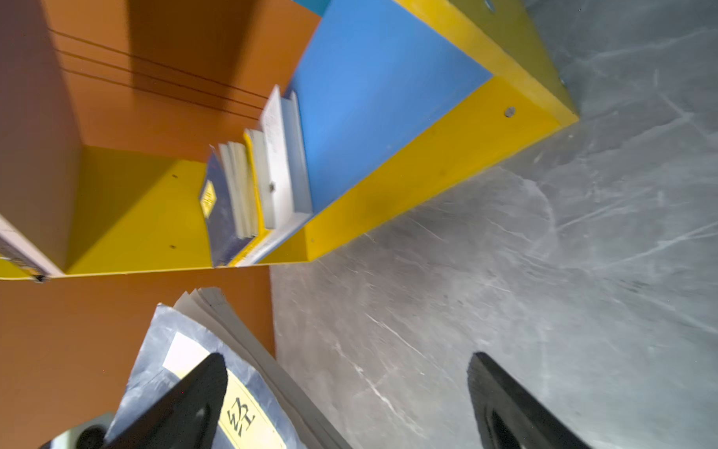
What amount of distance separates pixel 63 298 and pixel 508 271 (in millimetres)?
882

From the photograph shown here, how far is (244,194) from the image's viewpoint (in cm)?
35.3

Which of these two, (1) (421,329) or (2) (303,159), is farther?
(1) (421,329)

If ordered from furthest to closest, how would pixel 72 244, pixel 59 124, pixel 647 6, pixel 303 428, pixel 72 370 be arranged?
1. pixel 72 370
2. pixel 72 244
3. pixel 59 124
4. pixel 647 6
5. pixel 303 428

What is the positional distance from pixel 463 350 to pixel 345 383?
0.267 metres

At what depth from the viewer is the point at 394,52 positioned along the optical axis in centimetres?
21.2

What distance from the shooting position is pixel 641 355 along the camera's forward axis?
210 millimetres

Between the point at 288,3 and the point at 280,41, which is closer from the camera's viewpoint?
the point at 288,3

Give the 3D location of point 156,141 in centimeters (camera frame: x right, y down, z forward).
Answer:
(-49.4, -18.8, 61.2)

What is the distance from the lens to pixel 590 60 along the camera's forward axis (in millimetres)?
231

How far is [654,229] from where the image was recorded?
0.205 meters

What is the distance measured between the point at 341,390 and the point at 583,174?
48.2cm

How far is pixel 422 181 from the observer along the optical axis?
0.353m

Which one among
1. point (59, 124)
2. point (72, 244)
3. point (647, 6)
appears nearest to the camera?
point (647, 6)

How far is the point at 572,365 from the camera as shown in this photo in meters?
0.240

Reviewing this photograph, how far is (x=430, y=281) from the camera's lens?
0.354 metres

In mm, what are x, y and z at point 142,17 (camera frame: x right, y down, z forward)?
(-321, -287, 364)

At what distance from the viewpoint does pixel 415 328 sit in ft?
1.218

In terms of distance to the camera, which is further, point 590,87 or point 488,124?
point 488,124

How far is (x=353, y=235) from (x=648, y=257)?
0.349 m

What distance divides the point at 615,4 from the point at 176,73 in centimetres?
60.0

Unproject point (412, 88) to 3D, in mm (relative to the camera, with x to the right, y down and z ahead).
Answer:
(39, -95, 197)

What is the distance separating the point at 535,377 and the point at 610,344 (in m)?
0.068
